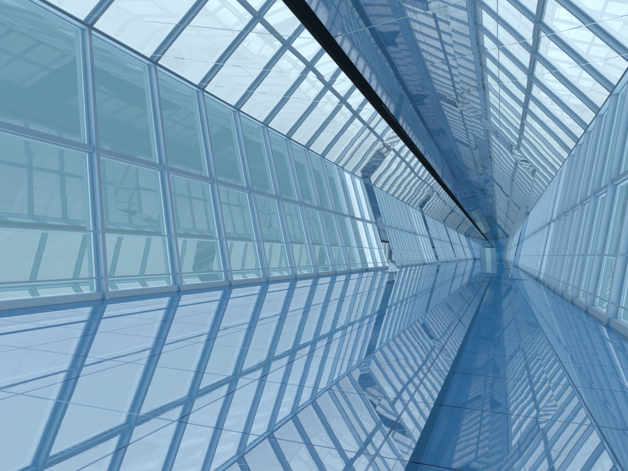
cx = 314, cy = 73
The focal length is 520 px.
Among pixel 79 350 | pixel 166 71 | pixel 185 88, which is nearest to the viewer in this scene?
pixel 79 350

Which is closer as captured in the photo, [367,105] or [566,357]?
[566,357]

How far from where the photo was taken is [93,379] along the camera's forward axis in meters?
3.25

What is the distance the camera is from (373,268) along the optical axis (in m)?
22.3

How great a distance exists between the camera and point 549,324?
7.04 m

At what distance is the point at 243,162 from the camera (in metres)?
14.2

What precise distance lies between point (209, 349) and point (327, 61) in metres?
4.57

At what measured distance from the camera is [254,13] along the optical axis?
6.70 metres

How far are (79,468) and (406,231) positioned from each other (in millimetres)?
37207

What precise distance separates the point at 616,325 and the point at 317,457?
20.5 ft

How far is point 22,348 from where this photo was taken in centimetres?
407

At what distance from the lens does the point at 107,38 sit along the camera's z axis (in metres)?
9.87

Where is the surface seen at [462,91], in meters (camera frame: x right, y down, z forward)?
(2.89, 0.34, 10.10)

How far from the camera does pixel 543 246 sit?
2180cm

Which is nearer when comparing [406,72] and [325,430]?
[325,430]

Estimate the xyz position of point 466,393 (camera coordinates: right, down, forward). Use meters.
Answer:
(0.98, 2.05, 3.34)

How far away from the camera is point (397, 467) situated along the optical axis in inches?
84.6

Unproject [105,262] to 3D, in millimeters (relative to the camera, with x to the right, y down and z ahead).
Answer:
(-3136, 2839, 7820)

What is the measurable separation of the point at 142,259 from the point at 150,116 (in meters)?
11.9

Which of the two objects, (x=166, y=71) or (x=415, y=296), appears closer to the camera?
(x=415, y=296)

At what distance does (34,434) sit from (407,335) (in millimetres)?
4123

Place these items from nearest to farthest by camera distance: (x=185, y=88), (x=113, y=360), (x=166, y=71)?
(x=113, y=360), (x=166, y=71), (x=185, y=88)

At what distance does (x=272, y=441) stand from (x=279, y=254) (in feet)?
103
